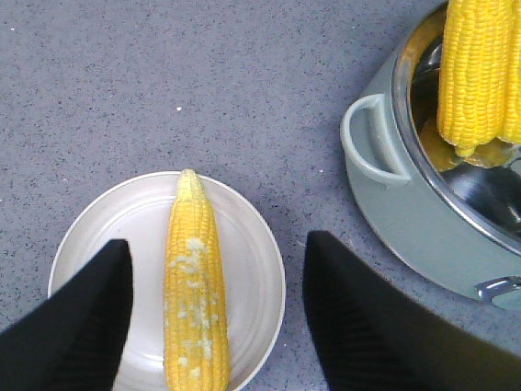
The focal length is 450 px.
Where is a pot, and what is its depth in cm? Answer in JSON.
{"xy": [449, 220], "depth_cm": 30.8}
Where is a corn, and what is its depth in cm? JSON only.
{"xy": [196, 326], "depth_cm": 34.2}
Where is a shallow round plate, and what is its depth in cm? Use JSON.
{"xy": [132, 212], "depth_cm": 41.7}
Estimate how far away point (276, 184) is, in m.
0.45
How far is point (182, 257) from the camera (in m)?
0.36
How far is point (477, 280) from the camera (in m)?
0.34
